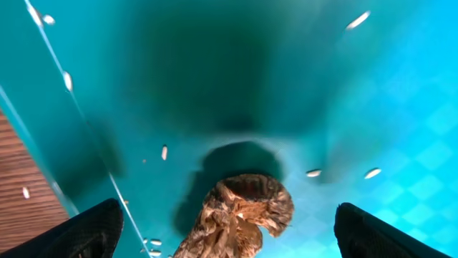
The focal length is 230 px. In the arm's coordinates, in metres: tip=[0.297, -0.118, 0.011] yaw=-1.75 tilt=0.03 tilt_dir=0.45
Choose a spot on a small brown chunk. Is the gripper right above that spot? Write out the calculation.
Small brown chunk: pixel (247, 204)
Going straight down, the gripper lands at: (227, 209)
Error right in the picture ≈ 0.008 m
Error up in the picture ≈ 0.000 m
Picture right, in the arm's axes = (cos(yaw), sin(yaw)) = (cos(-1.75), sin(-1.75)) = (-0.178, -0.984)
Picture up, in the arm's axes = (-sin(yaw), cos(yaw)) = (0.984, -0.178)
Move = error right × picture right + error up × picture up = 0.008 × (-0.178, -0.984) + 0.000 × (0.984, -0.178) = (-0.001, -0.008) m
Goal = tip + move = (0.297, -0.118) + (-0.001, -0.008) = (0.296, -0.126) m
Distance to move = √((-0.001)² + (-0.008)²) = 0.008 m
Lined up (within 0.02 m)? 0.008 < 0.02, so yes
